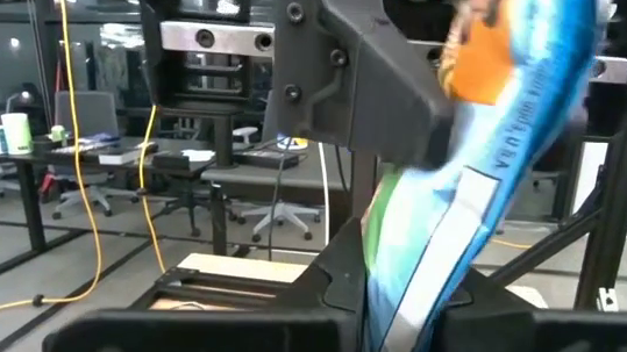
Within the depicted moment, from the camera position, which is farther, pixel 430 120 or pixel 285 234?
pixel 285 234

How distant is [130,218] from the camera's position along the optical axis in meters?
3.38

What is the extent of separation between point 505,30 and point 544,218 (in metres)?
4.00

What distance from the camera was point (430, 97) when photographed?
0.252 feet

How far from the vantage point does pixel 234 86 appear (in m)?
0.15

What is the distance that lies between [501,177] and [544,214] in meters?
4.00

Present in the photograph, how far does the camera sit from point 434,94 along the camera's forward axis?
7.7 centimetres

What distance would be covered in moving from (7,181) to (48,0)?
1802mm

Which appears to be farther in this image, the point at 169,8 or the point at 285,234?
the point at 285,234

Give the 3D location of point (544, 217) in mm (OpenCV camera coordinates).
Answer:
(2176, 394, 3419)

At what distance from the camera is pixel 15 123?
2.20m

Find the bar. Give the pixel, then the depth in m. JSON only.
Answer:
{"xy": [413, 304], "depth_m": 0.070}

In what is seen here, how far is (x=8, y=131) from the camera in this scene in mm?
2184

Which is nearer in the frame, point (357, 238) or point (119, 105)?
point (357, 238)

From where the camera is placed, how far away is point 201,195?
11.381 feet

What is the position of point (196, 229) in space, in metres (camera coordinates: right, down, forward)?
(-0.950, 0.434, 3.112)

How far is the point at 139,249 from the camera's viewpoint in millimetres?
2820

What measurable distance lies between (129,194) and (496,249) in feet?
11.01
